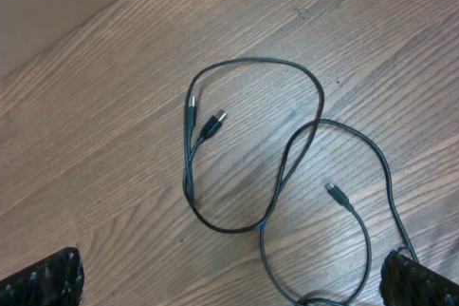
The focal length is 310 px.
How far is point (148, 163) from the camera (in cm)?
39.2
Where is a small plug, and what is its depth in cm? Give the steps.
Position in the image: (212, 124)
Opposite edges: (203, 137), (223, 112)
Size in pixels = √((223 − 203)² + (137 − 112)²) = 32 px
Physical size ≈ 4.0 cm
Distance = focal length × physical size / size in pixels = 310 × 4.0 / 32 = 38.8 cm
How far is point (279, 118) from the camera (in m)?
0.372
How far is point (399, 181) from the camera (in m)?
0.347
